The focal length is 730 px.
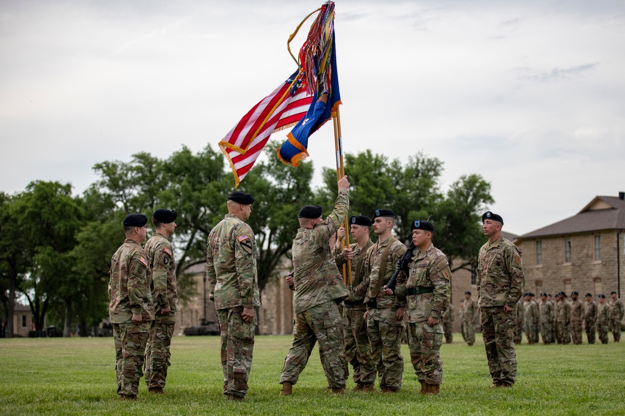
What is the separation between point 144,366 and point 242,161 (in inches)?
138

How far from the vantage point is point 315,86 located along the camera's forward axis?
475 inches

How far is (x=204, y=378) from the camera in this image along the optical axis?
13.5 meters

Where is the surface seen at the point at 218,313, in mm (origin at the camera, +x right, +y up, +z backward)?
(-1246, -1399, -9734)

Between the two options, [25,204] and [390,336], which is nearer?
[390,336]

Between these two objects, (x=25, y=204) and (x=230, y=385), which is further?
(x=25, y=204)

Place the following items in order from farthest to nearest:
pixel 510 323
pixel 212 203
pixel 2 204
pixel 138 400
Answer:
pixel 2 204, pixel 212 203, pixel 510 323, pixel 138 400

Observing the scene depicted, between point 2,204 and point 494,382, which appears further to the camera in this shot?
point 2,204

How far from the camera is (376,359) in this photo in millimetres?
10625

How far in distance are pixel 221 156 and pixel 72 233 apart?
15185mm

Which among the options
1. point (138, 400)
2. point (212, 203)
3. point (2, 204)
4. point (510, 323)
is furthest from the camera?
point (2, 204)

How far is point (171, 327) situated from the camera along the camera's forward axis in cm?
1100

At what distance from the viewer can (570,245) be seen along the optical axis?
65062mm

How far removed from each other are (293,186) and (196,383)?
46242mm

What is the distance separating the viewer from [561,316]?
29.3 m

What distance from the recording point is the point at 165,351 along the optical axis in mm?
10758

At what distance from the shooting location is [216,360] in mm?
19953

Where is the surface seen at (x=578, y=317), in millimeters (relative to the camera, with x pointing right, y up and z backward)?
(10333, -4250, -28547)

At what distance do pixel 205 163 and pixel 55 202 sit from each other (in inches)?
557

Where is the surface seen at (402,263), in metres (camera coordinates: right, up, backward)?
(1.28, -0.79, -10.48)

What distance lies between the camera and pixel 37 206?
61750 mm

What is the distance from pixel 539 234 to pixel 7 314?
48719 mm

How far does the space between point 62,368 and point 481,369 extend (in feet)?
29.1
